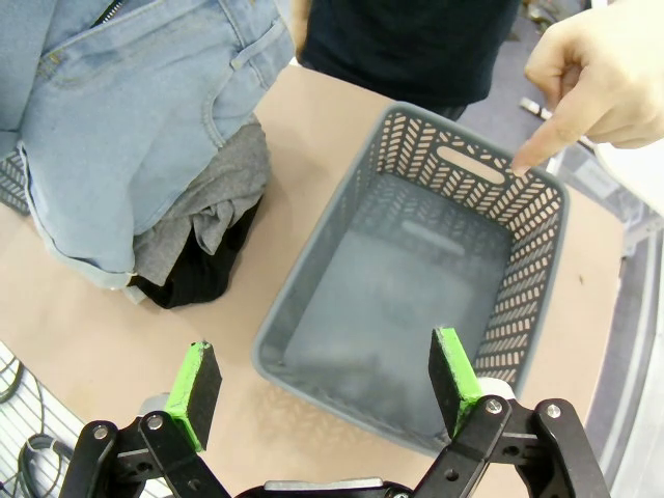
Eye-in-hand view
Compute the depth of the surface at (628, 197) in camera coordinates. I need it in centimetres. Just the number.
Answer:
143.9
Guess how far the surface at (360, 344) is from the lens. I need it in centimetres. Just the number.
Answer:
41.0
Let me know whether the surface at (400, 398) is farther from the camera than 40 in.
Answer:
Nope
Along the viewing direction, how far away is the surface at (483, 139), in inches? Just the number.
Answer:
14.2
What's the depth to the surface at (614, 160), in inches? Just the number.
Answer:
21.2
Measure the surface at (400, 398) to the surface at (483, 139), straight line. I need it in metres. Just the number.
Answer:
0.292
